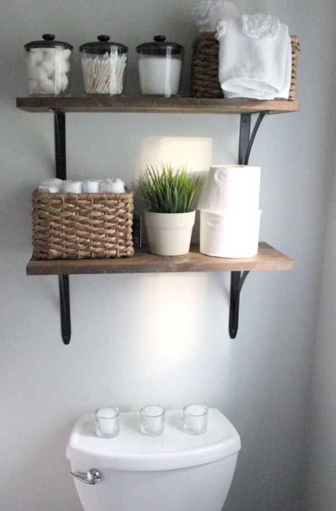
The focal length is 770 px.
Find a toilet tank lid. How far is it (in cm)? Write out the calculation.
Position in the image: (153, 446)
Edge pixels: (68, 446), (239, 440)
Size in pixels = sqrt((239 - 68)^2 + (446 - 440)^2) = 171 px
Actual size ≈ 40.4 cm
Depth = focal length * actual size / size in pixels = 770 * 40.4 / 171 = 181.9 cm
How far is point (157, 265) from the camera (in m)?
1.672
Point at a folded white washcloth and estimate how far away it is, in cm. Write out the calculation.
Position in the image: (254, 57)
Edge pixels: (246, 15), (262, 99)
Size in pixels = sqrt((262 - 246)^2 + (99 - 15)^2) = 86 px
Actual size ≈ 17.7 cm
Depth = focal length * actual size / size in pixels = 770 * 17.7 / 86 = 158.5 cm
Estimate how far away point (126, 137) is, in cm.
180.0
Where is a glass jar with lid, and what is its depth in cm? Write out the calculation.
Position in the image: (49, 66)
Edge pixels: (47, 33), (49, 95)
Size in pixels = sqrt((49 - 47)^2 + (95 - 33)^2) = 62 px
Actual size ≈ 12.9 cm
Depth = focal length * actual size / size in pixels = 770 * 12.9 / 62 = 160.2 cm
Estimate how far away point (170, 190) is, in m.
1.709
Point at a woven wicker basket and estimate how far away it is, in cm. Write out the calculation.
Position in the image: (211, 66)
Edge pixels: (192, 67), (296, 64)
Size in pixels = sqrt((296 - 192)^2 + (67 - 64)^2) = 104 px
Actual size ≈ 22.4 cm
Depth = focal length * actual size / size in pixels = 770 * 22.4 / 104 = 165.8 cm
